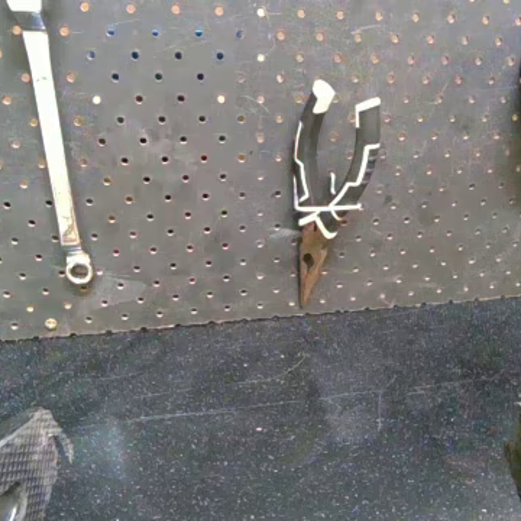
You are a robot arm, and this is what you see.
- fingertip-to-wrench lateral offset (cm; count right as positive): -15
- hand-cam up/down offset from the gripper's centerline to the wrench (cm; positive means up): +7
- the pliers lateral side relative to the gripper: right
